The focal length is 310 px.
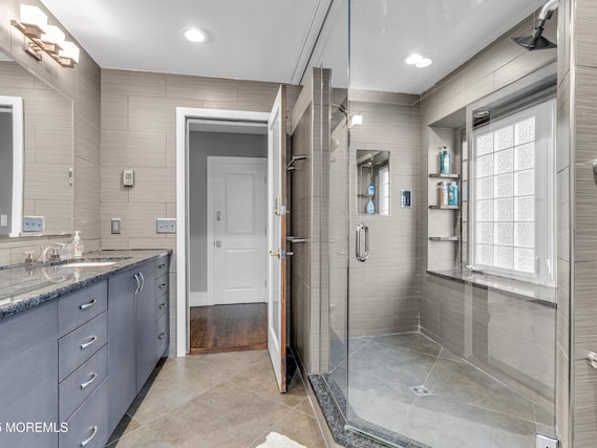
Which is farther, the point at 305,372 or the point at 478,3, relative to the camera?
the point at 305,372

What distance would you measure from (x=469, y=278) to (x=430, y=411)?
66 cm

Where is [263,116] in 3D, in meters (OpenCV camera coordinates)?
(-0.31, -0.97, 2.84)

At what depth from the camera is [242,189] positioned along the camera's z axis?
4.36m

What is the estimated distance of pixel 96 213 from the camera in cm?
255

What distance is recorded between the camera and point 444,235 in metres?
1.56

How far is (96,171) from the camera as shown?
2558 mm

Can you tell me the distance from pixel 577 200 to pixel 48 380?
1.86 meters

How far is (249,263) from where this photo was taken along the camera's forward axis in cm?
438

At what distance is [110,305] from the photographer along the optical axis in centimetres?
156

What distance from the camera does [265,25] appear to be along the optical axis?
2106 mm

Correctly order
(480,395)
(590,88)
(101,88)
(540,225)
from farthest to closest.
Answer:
(101,88), (480,395), (540,225), (590,88)

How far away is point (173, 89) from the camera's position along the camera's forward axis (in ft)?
8.95

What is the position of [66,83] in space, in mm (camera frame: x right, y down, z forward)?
(-1612, -977, 2185)

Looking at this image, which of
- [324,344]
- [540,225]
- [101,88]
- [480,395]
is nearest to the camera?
[540,225]

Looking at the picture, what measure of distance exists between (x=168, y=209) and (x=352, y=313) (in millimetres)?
1814

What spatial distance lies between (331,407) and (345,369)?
20 cm

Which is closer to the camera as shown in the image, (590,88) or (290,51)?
(590,88)

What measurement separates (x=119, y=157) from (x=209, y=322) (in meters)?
1.98

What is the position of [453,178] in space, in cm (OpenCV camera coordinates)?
(75, -22, 151)

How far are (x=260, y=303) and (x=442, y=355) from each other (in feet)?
10.1

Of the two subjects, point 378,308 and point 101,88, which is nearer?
point 378,308

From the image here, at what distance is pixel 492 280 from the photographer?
1437 millimetres
